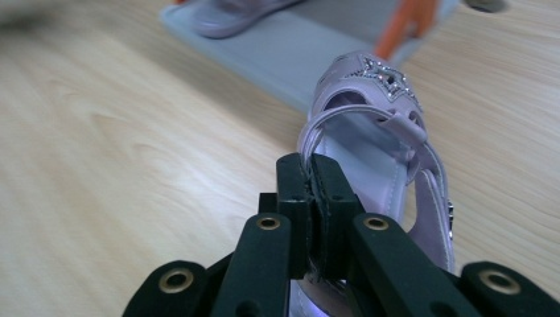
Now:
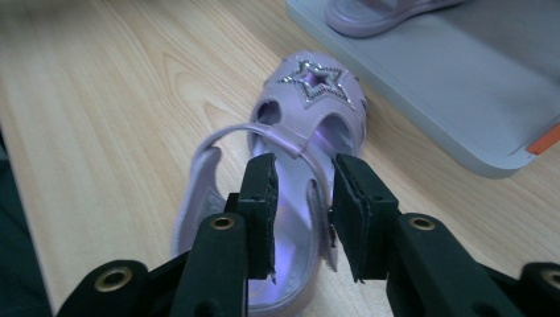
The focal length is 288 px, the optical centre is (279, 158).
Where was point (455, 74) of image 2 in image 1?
[301, 52]
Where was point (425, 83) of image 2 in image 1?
[278, 63]
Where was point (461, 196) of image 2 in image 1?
hidden
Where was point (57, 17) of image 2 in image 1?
out of view
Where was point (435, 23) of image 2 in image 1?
[286, 16]
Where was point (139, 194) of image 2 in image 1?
[34, 201]
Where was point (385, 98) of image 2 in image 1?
[249, 81]
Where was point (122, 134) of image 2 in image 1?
[13, 155]
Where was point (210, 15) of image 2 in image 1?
[94, 42]
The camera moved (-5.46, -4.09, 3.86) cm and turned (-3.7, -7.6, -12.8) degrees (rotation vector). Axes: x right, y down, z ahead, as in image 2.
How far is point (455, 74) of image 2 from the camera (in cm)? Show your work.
In image 1: (301, 52)
Lens distortion: small
With the camera's turn undone = (301, 52) rotated by (3.7, 7.6, 12.8) degrees = (367, 40)
Shift in x = 367 - 455 = -88 px
Pixels from centre = 367 - 279 = 88 px
Depth = (focal length × move right - pixels from centre × move ahead) / shift = (288 × (-5.46) - 88 × 3.86) / (-88) = (-1572.48 - 339.68) / (-88) = -1912.16 / (-88) = 21.7 cm
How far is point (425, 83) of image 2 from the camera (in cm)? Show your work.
In image 1: (278, 63)
Lens distortion: small
With the camera's turn undone = (278, 63) rotated by (3.7, 7.6, 12.8) degrees = (341, 47)
Shift in x = 341 - 425 = -84 px
Pixels from centre = 341 - 279 = 62 px
Depth = (focal length × move right - pixels from centre × move ahead) / shift = (288 × (-5.46) - 62 × 3.86) / (-84) = (-1572.48 - 239.32) / (-84) = -1811.8 / (-84) = 21.6 cm
